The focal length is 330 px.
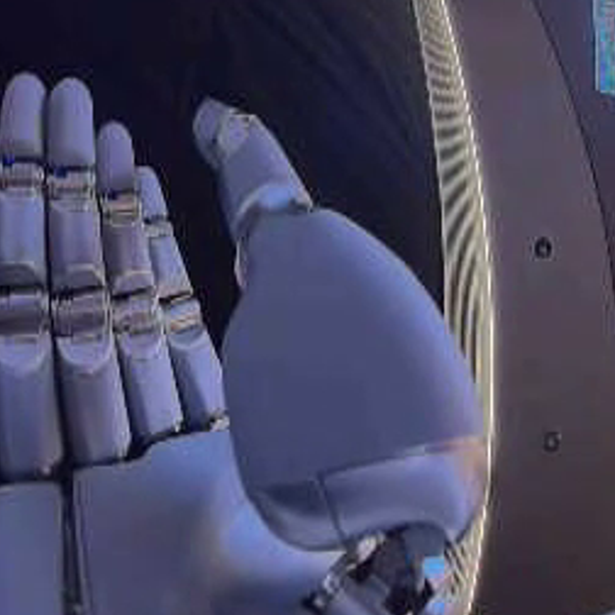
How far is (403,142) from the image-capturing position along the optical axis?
125.1 cm

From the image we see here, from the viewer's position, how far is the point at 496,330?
1.33 metres

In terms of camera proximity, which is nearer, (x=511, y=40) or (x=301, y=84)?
(x=301, y=84)

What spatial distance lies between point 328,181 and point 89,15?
27.51 inches

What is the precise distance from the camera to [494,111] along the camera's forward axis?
4.654ft

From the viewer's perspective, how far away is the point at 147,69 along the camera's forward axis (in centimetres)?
54.7

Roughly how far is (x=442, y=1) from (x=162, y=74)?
1.99 meters

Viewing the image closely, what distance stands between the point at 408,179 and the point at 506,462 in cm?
99.1

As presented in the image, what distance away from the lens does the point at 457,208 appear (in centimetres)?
139.0

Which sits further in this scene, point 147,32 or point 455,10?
point 455,10

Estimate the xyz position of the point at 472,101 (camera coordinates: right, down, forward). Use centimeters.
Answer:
(90.9, -81.4, 150.9)

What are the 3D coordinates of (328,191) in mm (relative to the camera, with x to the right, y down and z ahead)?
(62, -258, 907)

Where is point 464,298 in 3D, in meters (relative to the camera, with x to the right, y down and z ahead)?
(0.655, -0.010, 1.318)

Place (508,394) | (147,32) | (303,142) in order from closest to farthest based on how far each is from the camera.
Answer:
1. (147,32)
2. (303,142)
3. (508,394)

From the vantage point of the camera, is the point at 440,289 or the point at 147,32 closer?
the point at 147,32

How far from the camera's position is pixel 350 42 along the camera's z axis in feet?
3.56

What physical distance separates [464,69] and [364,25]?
73.2 cm

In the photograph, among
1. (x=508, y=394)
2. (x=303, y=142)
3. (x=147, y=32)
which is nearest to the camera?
(x=147, y=32)

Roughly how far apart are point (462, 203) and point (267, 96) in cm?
102.5

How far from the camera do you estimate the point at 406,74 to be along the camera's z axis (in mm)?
1383

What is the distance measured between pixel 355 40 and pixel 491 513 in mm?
1607

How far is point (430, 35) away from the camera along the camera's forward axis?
158.7cm

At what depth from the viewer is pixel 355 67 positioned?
108.5 cm
